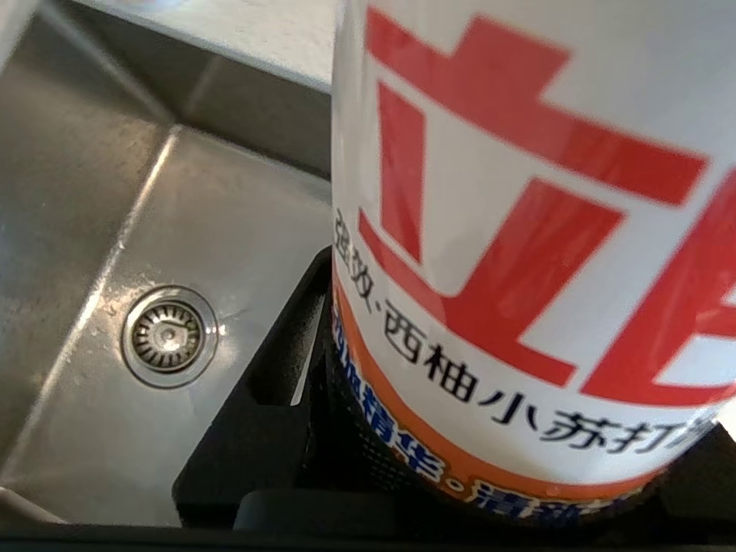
**What's the camera's distance to the sink @ (64, 229)? (Unit: m)**
roughly 0.529 m

**Give me the direct distance from the sink @ (64, 229) to the spot at pixel (116, 67). (Unit: m)**
roughly 0.171 m

**closest to cam between the spot at pixel (12, 87) and the spot at pixel (116, 67)?**
the spot at pixel (12, 87)

**What is the depth value of the spot at pixel (295, 66)? (Unit: m)**
roughly 0.378 m

